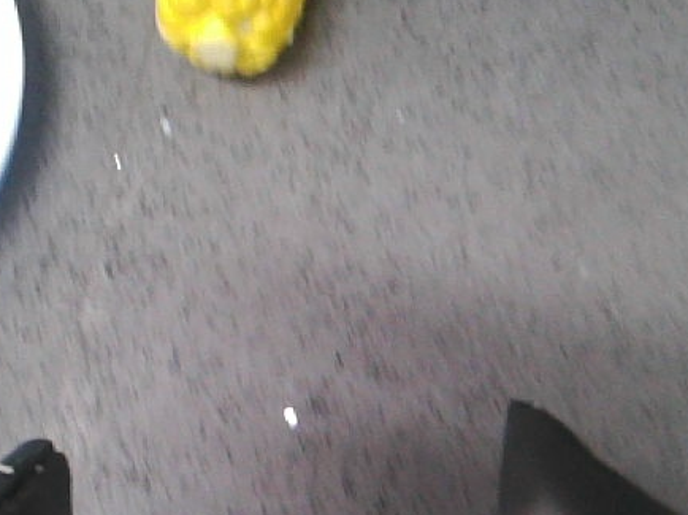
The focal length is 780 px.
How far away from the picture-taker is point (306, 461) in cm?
24.8

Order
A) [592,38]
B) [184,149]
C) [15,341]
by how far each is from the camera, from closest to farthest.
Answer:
[15,341] → [184,149] → [592,38]

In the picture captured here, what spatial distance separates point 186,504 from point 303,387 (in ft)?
0.172

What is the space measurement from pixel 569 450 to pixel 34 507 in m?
0.070

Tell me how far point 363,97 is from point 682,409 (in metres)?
0.149

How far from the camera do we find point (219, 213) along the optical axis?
27.0 centimetres

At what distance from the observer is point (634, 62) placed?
0.977 feet

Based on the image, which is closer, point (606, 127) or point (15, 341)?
point (15, 341)

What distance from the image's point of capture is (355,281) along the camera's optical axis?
26.6 centimetres

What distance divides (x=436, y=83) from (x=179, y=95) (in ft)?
0.307

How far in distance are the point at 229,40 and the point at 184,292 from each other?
84mm

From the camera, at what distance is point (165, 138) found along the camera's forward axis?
277 mm

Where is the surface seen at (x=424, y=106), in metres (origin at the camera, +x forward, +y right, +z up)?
(0.287, 0.029, 0.054)

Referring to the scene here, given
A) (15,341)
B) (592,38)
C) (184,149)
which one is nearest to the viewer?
(15,341)

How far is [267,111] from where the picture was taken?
0.282 metres

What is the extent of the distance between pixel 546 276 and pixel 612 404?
4.6 cm

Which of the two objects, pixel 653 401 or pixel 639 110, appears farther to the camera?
pixel 639 110

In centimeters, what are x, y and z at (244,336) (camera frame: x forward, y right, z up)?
(25.8, -3.3, -2.6)

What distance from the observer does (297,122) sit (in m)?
0.282

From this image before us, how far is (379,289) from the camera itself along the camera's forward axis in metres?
0.266

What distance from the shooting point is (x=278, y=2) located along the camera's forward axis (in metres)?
0.256

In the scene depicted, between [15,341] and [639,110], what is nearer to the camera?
[15,341]

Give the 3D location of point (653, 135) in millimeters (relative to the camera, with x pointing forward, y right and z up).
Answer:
(289, 109, 43)
